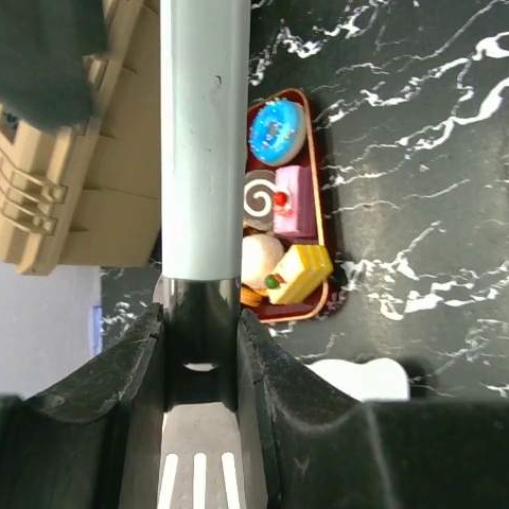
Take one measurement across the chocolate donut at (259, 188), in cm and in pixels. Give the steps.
Physical span ≈ 6.1 cm
Edge pixels: (258, 229), (260, 170)
Span in the image = √((260 − 258)² + (229 − 170)²) = 59 px
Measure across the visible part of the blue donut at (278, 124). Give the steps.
Physical span ≈ 6.6 cm
Edge pixels: (265, 163), (290, 101)
Span in the image = √((290 − 265)² + (163 − 101)²) = 67 px
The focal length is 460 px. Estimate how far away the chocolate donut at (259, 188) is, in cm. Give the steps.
Distance = focal length × physical span / span in the image = 460 × 6.1 / 59 = 47.6 cm
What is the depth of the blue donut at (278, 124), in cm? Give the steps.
Distance = focal length × physical span / span in the image = 460 × 6.6 / 67 = 45.3 cm
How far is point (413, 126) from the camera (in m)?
0.398
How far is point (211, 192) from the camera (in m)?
0.117
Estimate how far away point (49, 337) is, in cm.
72.5
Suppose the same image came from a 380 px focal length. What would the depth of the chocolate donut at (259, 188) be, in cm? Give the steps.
Distance = focal length × physical span / span in the image = 380 × 6.1 / 59 = 39.3 cm
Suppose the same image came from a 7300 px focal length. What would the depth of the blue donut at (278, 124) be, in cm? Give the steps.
Distance = focal length × physical span / span in the image = 7300 × 6.6 / 67 = 719.1 cm
